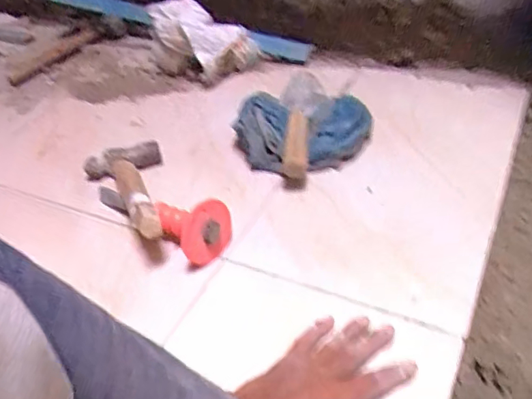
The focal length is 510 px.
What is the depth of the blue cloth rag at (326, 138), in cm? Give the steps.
Opposite edges: (232, 126), (371, 131)
Physical size ~ 20.6 cm
Size in pixels = sqrt((371 - 232)**2 + (131 - 126)**2) = 139 px
Depth = focal length * physical size / size in pixels = 510 * 20.6 / 139 = 75.6 cm
